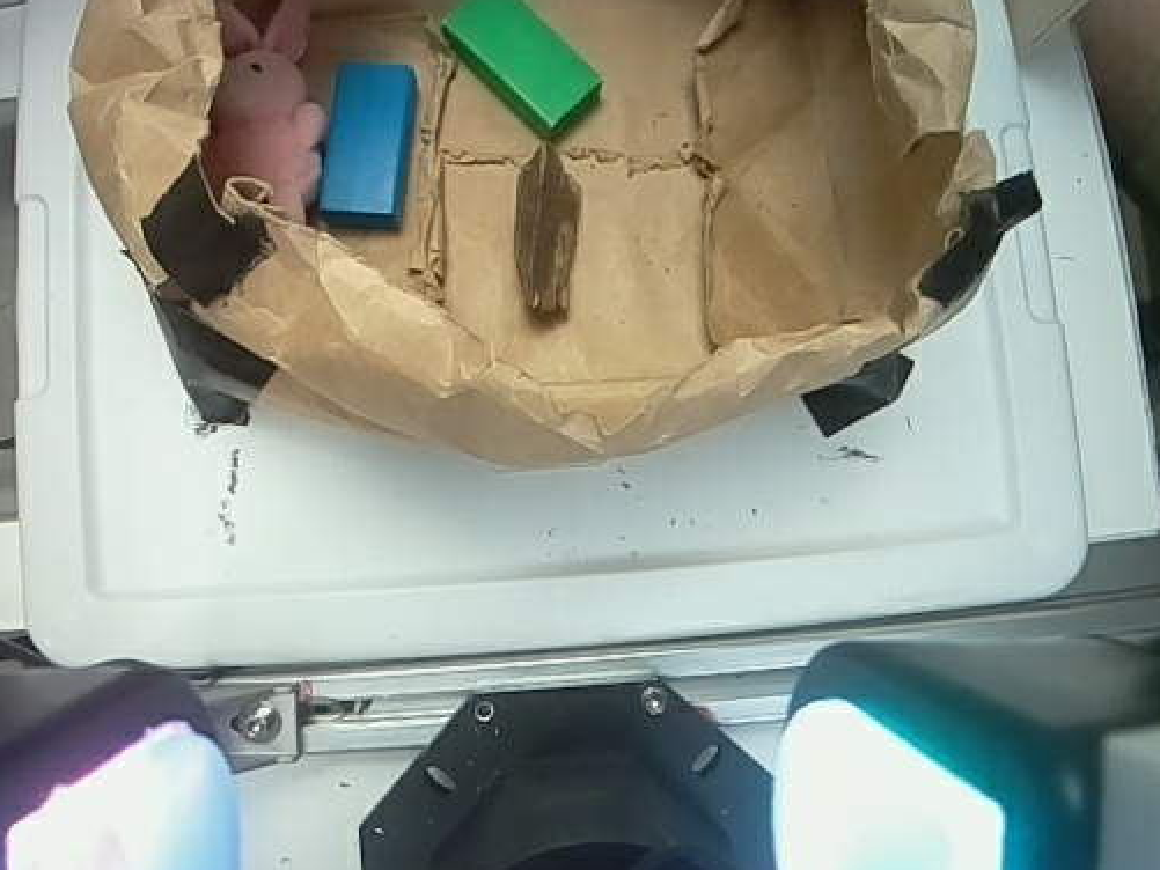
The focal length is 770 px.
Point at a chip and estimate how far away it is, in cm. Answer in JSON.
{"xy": [542, 232], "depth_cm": 28.7}
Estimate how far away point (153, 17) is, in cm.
20.3
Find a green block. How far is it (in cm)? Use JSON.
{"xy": [519, 54], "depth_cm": 29.2}
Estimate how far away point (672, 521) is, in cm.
28.9
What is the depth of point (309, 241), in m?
0.179
